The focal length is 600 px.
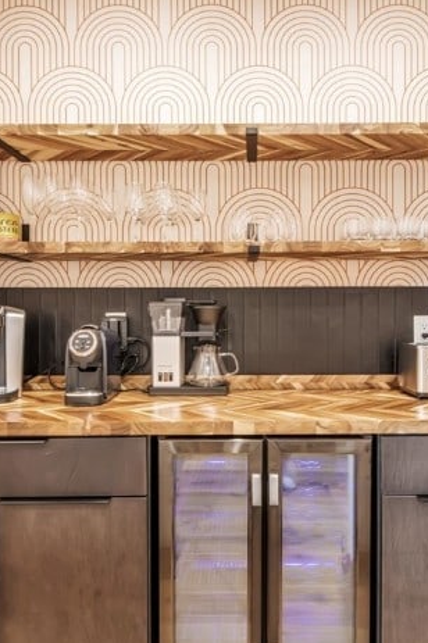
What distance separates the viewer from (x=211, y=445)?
5.91 ft

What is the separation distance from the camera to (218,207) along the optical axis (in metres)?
2.52

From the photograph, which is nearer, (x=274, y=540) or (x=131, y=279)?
(x=274, y=540)

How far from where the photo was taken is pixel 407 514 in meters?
1.77

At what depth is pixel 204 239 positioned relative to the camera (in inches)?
99.2

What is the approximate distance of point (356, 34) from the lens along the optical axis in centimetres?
247

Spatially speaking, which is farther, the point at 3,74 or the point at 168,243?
the point at 3,74

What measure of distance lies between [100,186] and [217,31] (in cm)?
81

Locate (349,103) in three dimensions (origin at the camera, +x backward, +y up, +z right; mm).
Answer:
(-2477, 912, 569)

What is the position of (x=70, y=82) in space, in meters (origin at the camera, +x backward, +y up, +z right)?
(-2.54, 0.99, -0.59)

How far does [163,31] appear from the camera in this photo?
99.0 inches

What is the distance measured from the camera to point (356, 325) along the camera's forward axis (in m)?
2.45

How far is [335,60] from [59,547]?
2.12 metres

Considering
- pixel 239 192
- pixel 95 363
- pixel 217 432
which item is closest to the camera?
pixel 217 432

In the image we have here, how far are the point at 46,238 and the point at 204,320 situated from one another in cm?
78

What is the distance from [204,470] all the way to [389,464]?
1.83 ft

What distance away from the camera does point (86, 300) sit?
2.53 metres

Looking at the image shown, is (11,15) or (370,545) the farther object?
(11,15)

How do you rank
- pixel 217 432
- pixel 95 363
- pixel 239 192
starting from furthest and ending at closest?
pixel 239 192, pixel 95 363, pixel 217 432

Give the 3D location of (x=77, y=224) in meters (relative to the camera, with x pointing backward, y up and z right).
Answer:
(-2.55, 0.41, -0.57)

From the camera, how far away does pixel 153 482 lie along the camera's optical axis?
1.83 m

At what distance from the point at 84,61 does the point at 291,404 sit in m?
1.65

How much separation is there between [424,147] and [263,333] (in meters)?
0.96
